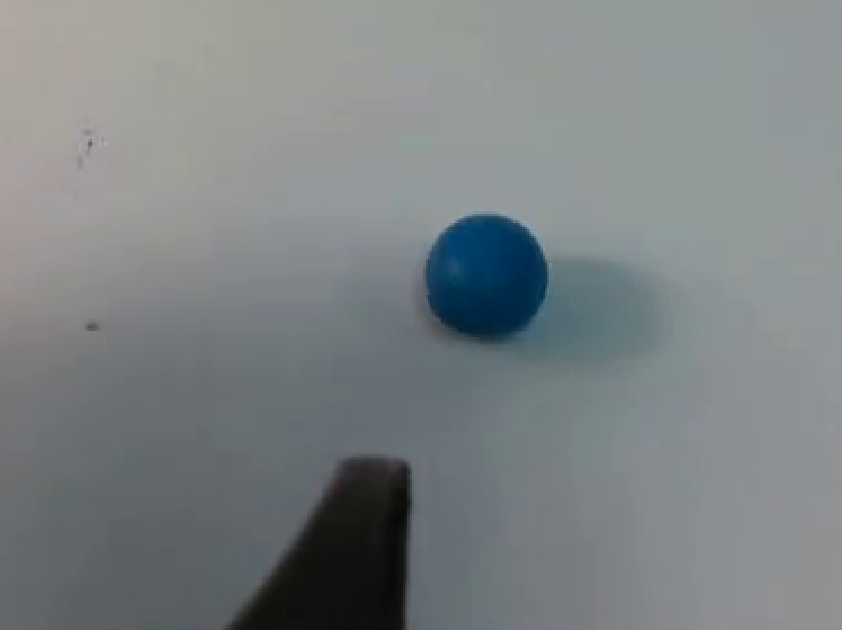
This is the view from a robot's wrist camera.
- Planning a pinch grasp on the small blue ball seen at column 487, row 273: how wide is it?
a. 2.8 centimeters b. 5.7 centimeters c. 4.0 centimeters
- c. 4.0 centimeters
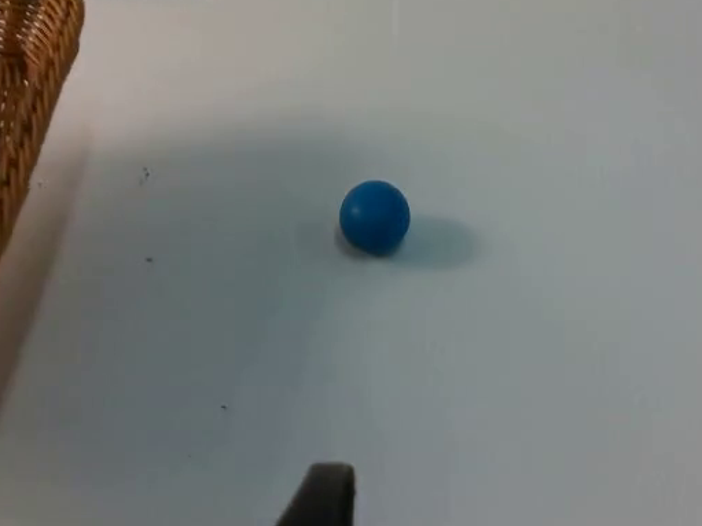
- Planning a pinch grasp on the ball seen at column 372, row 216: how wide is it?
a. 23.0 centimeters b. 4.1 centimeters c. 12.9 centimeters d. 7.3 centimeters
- b. 4.1 centimeters
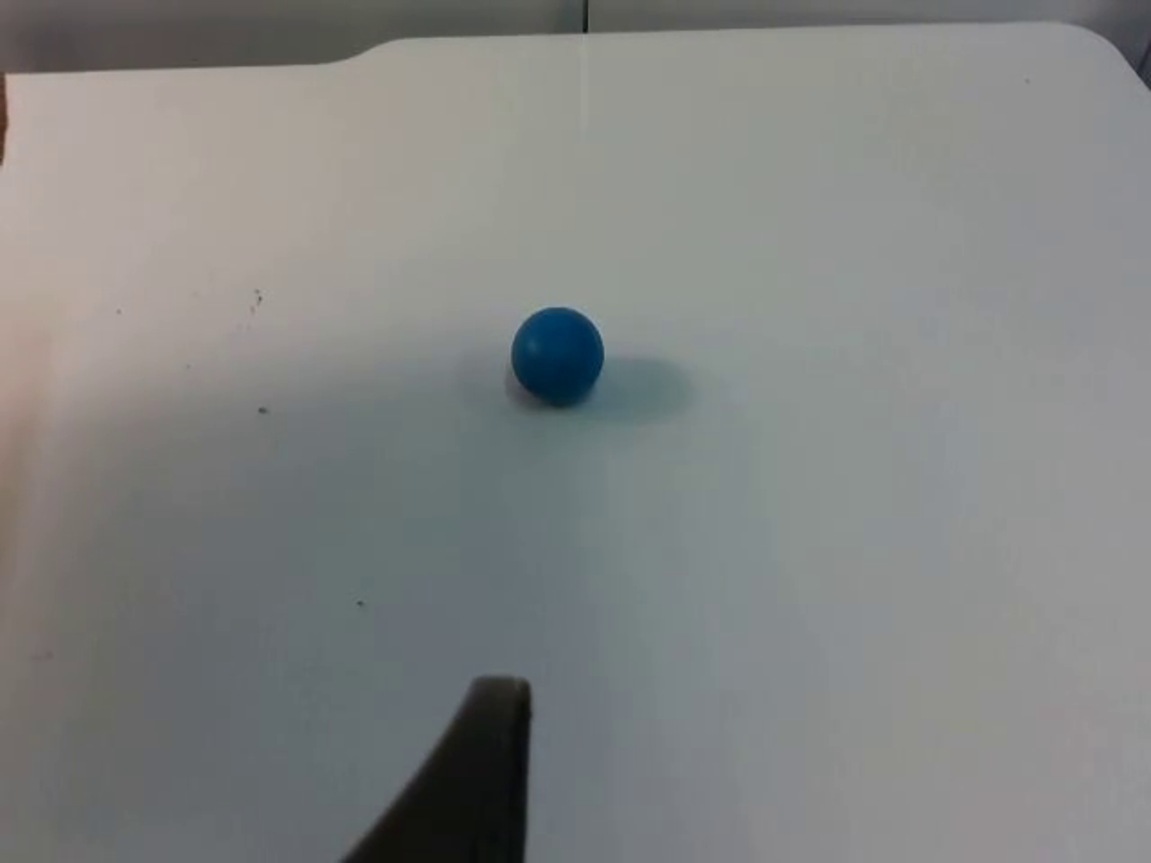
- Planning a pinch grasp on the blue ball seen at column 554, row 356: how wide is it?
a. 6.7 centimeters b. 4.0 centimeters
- b. 4.0 centimeters
